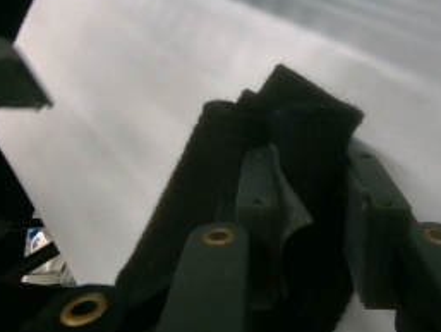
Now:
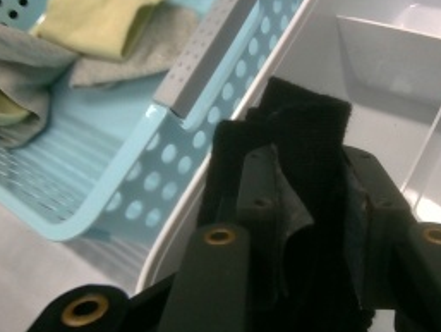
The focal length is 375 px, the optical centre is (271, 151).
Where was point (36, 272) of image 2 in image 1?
[195, 37]
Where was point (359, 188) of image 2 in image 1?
on the gripper
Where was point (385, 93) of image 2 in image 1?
out of view
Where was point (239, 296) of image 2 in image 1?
on the gripper
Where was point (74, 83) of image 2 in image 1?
out of view
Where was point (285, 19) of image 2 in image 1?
out of view
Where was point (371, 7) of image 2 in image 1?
out of view
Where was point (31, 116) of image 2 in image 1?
out of view
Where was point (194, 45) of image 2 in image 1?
out of view
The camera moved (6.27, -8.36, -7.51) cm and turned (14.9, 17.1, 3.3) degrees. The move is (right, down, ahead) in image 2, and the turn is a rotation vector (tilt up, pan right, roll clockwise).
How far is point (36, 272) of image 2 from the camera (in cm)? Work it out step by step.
In image 1: (195, 37)
Lens distortion: small
Without the rotation = (195, 37) rotated by (-14.9, -17.1, -3.3) degrees = (69, 140)
Parallax in y = 140 - 272 = -132 px
Pixels from centre = 140 - 151 = -11 px
Depth = (focal length × move down - pixels from centre × move ahead) / parallax = (375 × (-8.36) - (-11) × (-7.51)) / (-132) = (-3135 - 82.61) / (-132) = -3217.61 / (-132) = 24.4 cm
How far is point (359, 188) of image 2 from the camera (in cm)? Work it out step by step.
In image 1: it moves with the camera, so can't triangulate
Depth ≈ 7.8 cm
